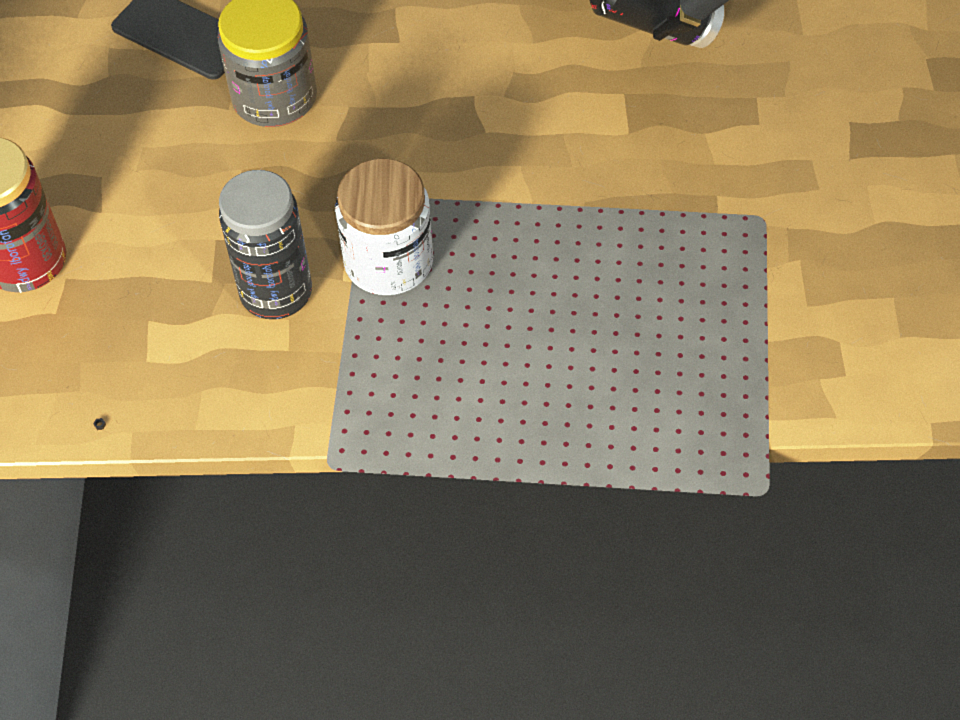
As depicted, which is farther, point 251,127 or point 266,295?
point 251,127

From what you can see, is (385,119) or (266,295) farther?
(385,119)

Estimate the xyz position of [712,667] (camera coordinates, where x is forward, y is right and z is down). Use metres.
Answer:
(2.391, 0.327, 0.433)

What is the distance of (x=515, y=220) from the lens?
167.8cm

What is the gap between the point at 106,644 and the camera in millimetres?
2427

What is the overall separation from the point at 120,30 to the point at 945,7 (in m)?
0.88

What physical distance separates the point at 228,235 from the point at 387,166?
16.5cm

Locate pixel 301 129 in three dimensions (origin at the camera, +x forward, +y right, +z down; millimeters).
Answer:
(1744, -183, -237)

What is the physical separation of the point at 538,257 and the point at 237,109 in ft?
1.16

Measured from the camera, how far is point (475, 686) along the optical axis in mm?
2383

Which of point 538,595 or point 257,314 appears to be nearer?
point 257,314

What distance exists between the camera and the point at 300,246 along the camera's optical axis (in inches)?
61.34

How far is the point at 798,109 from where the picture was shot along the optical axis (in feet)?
5.72

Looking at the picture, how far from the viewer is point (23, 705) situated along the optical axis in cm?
221.4

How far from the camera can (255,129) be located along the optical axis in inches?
68.69

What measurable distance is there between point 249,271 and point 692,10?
1.619 ft

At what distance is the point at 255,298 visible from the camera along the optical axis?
1.59m
